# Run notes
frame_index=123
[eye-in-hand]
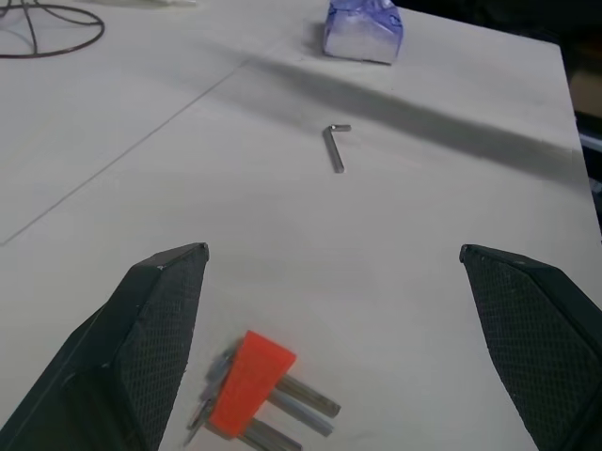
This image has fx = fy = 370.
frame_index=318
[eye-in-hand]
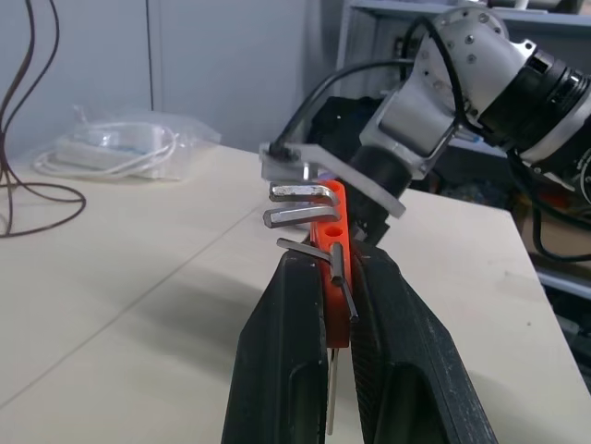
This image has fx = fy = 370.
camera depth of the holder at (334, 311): 0.077 meters
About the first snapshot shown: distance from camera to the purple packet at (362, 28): 0.445 meters
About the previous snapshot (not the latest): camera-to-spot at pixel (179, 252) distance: 0.091 meters
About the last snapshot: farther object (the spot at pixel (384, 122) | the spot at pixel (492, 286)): the spot at pixel (492, 286)
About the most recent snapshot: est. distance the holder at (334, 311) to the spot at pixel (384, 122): 0.202 meters
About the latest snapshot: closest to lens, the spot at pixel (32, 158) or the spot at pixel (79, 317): the spot at pixel (79, 317)
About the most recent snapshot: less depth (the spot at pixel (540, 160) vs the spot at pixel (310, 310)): the spot at pixel (310, 310)
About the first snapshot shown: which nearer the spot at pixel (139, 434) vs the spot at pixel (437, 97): the spot at pixel (139, 434)
